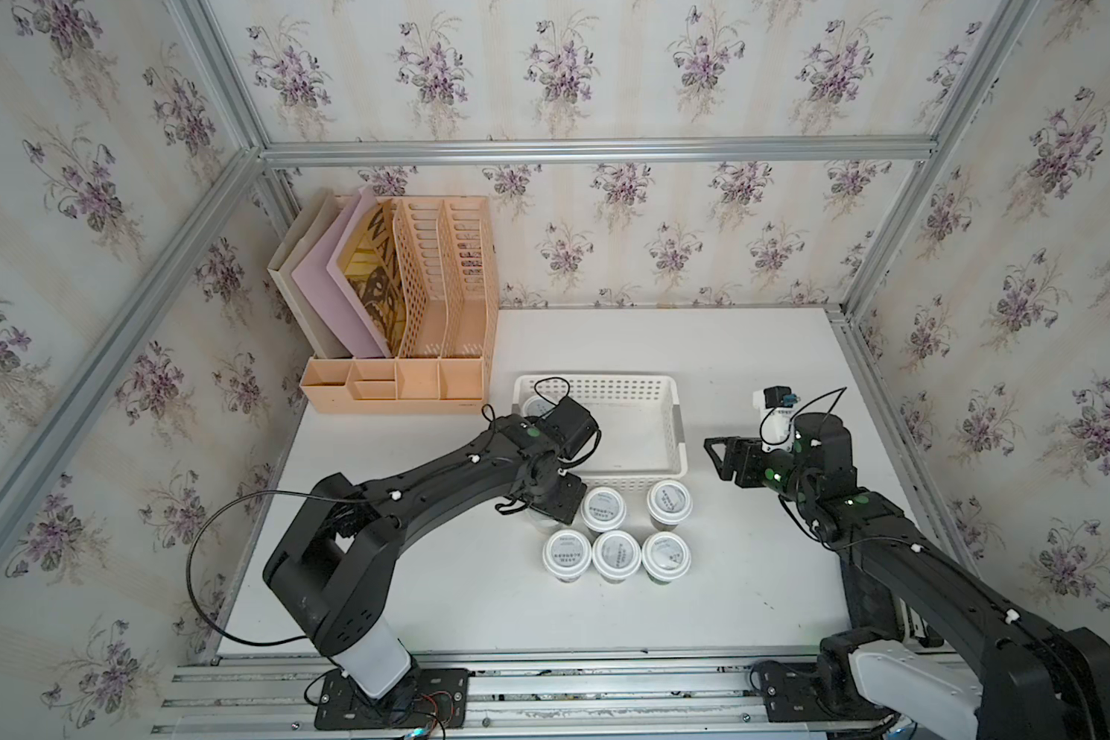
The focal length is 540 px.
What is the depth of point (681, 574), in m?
0.791
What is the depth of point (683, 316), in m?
1.242
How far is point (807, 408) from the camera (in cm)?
74.2
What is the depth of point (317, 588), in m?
0.452
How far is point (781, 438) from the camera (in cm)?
76.5
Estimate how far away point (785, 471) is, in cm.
73.3
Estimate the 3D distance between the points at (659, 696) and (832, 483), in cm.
38.8
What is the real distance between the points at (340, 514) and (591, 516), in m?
0.440
